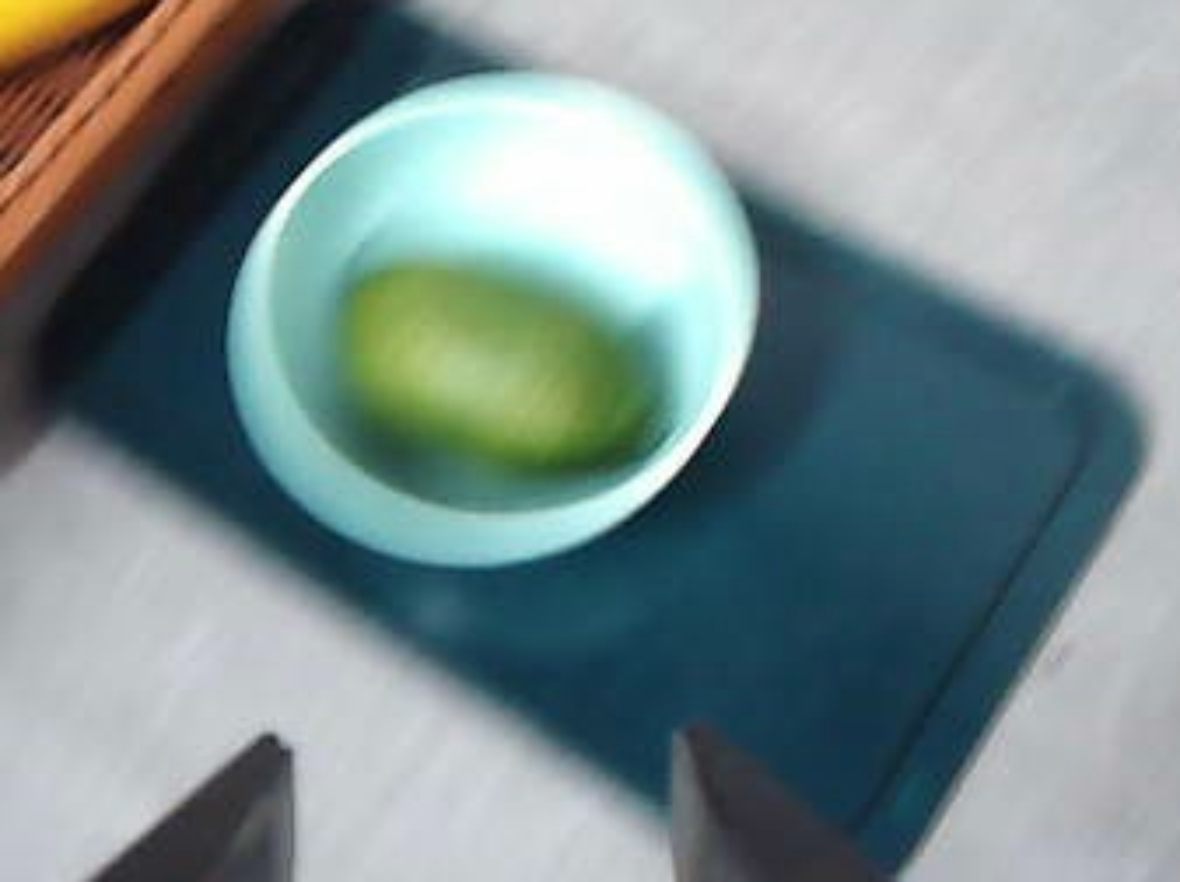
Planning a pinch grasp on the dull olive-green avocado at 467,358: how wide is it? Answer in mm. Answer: around 43 mm
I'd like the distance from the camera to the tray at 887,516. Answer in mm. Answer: around 399 mm
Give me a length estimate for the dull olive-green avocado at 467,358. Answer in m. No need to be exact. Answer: around 0.08 m
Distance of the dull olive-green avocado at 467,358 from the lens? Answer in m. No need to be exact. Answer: around 0.37 m
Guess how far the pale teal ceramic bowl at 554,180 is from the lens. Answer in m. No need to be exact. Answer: around 0.41 m
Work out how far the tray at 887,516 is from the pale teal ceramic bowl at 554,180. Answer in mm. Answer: around 120 mm
